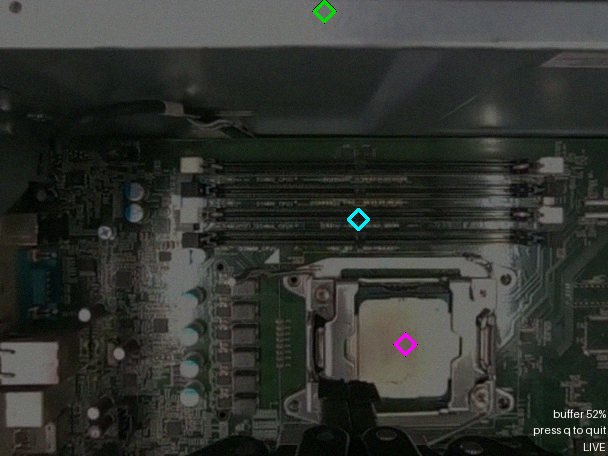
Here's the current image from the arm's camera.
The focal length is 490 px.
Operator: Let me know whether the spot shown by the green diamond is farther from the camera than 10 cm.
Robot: nope
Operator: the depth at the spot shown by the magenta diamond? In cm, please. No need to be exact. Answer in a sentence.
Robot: From the lens, the spot shown by the magenta diamond is about 21 cm away.
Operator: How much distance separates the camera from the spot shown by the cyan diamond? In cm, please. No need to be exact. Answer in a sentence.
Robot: The photo places the spot shown by the cyan diamond at a depth of 22 cm.
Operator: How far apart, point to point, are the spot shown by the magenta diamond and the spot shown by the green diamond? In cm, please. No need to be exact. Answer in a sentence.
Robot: Measured in 3D, the distance from the spot shown by the magenta diamond to the spot shown by the green diamond is 17 cm.
